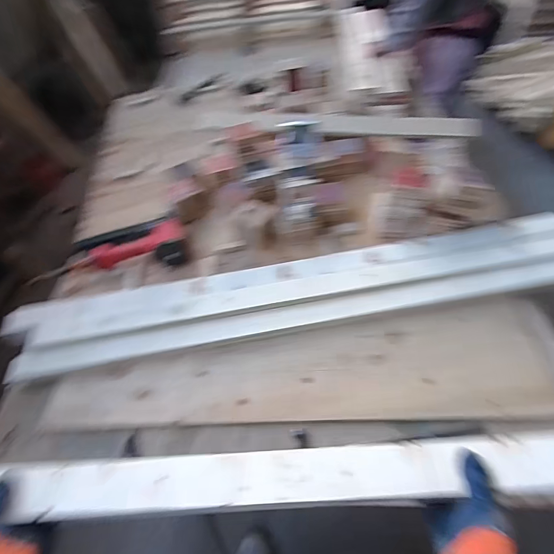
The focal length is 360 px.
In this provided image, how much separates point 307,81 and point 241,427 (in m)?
1.227

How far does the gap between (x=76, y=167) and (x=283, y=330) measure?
1.605 m

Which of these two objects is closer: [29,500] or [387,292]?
[29,500]

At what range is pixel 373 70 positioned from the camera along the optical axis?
1338mm

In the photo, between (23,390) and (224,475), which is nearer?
(224,475)

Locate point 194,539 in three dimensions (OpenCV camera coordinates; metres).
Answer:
(-0.237, 0.757, 1.026)

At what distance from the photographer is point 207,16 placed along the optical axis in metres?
1.946

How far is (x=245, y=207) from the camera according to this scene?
948 millimetres

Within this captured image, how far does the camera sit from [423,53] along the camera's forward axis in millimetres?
1412

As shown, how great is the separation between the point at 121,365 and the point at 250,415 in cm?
30.6

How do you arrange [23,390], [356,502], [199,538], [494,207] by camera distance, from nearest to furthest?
[356,502], [23,390], [494,207], [199,538]

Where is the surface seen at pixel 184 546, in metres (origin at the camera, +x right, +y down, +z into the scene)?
(-0.263, 0.768, 1.017)

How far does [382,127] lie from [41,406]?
1.216 meters

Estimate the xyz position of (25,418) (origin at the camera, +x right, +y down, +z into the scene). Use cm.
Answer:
(-49.3, 27.8, 69.7)

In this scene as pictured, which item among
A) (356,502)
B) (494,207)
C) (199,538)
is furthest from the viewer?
(199,538)

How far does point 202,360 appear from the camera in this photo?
2.655 ft

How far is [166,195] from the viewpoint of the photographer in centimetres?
106.3

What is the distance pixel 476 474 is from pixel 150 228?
2.845ft

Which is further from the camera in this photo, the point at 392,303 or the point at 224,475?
the point at 392,303

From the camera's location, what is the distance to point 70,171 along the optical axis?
1815mm

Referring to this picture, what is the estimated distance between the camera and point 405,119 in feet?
3.922

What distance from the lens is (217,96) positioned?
4.873ft

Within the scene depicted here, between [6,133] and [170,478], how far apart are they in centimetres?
165.1
